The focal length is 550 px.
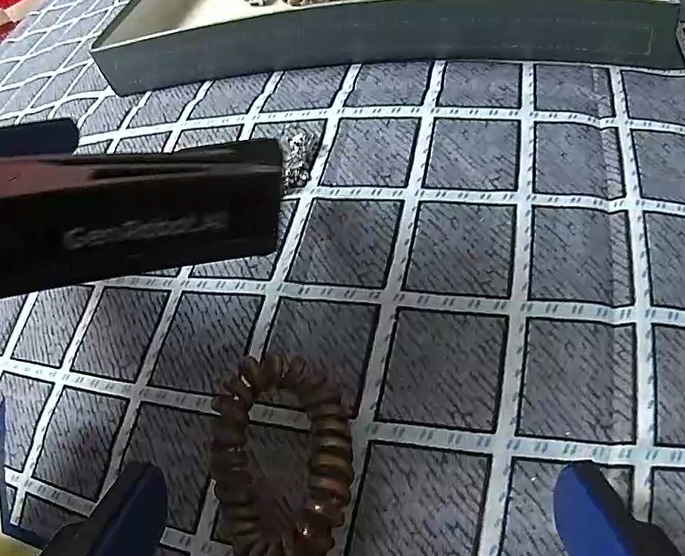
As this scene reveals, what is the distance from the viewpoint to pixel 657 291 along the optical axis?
0.149 m

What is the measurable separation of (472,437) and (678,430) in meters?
0.059

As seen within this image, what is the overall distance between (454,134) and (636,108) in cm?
7.8

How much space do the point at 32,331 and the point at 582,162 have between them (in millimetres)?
227

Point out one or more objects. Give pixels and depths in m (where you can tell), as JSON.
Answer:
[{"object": "silver chain", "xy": [298, 149]}, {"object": "brown wooden bead bracelet", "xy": [284, 468]}, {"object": "grey jewelry tray", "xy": [392, 40], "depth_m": 0.229}]

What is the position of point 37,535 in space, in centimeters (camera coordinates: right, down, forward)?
(-10.6, 8.6, 15.3)

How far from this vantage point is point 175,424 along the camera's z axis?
16.4 cm

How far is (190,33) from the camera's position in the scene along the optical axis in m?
0.241

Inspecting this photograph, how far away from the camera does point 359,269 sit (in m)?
0.181

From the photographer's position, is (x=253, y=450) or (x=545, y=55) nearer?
(x=253, y=450)

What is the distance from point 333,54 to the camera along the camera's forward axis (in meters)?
0.242

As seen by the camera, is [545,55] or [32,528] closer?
[32,528]

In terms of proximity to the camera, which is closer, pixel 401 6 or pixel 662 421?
pixel 662 421

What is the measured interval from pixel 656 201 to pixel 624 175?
0.016 m

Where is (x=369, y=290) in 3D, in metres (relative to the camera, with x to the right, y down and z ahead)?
(0.009, 0.004, 0.175)

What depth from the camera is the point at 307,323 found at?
0.568ft

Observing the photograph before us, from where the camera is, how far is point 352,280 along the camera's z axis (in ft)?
0.587

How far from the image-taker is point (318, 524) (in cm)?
12.5
